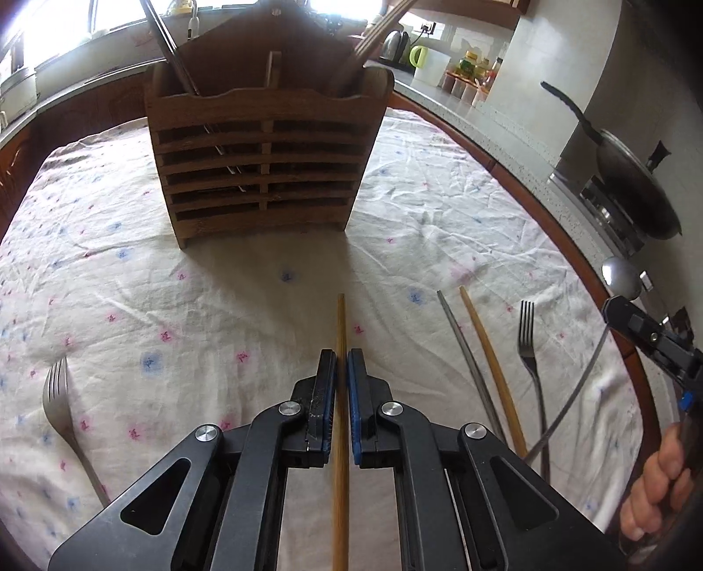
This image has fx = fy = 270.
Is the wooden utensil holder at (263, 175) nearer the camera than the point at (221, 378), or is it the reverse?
The point at (221, 378) is closest.
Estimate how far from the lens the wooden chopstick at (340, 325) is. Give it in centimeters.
Around 17.1 centimetres.
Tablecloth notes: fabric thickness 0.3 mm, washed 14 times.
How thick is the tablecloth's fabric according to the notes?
The notes give the fabric thickness as 0.3 mm.
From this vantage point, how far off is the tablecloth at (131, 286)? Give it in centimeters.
About 15.3 centimetres.
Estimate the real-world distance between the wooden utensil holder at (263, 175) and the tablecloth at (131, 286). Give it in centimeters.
approx 12.3 centimetres
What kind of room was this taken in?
A kitchen.
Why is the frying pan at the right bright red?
It isn't red; it's dark, nearly black.
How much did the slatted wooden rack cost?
I can't tell what the rack cost from a photo.
